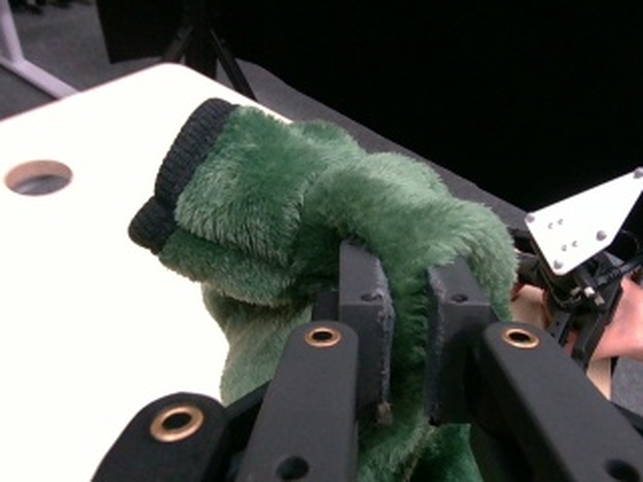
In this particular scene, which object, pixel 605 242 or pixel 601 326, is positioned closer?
pixel 605 242

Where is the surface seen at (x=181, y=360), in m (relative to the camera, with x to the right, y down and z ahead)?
(-0.095, 0.082, 0.306)

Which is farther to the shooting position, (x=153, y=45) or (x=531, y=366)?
(x=153, y=45)

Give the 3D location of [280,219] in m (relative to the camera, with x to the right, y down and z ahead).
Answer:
(-0.010, -0.005, 0.105)

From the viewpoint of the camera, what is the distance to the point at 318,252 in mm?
110

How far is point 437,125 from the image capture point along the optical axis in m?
1.138

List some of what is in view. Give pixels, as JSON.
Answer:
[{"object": "black ribbed knit cuff", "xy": [177, 171]}]

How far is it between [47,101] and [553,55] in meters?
1.530

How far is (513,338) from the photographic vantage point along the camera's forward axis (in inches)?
2.79

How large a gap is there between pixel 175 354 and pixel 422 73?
1009 mm

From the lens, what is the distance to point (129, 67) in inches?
67.70

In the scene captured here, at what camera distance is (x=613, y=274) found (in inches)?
10.85

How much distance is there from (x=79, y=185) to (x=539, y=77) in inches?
35.68

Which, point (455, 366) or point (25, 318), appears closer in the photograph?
point (455, 366)

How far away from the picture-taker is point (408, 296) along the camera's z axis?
88mm

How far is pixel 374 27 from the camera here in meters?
1.136

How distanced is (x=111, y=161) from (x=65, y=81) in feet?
4.766

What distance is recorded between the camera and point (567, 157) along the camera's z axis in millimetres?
936
